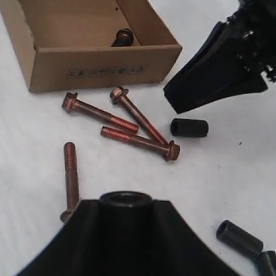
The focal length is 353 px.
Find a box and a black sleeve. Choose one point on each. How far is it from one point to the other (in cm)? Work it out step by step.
Box: at (101, 67), depth ~ 33.0 cm
Black sleeve: at (125, 259), depth ~ 10.5 cm
Difference across the image ~ 9.9 cm
Depth difference = 33.0 - 10.5 = 22.5 cm
Straight-line distance = sqrt(difference across the image**2 + depth difference**2) = sqrt(9.9**2 + 22.5**2) = 24.6 cm
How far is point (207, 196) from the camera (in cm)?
32.0
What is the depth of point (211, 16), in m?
0.51
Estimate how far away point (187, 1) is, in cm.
50.7
